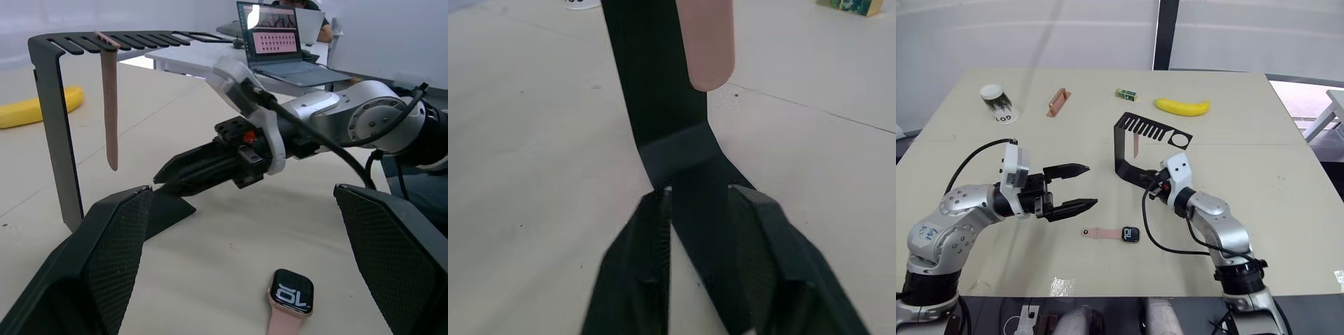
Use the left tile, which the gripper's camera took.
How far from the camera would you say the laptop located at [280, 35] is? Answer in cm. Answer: 101.4
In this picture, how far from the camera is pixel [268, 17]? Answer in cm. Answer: 97.9
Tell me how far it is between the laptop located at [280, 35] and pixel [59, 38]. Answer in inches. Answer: 39.3
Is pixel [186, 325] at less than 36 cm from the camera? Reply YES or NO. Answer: YES.
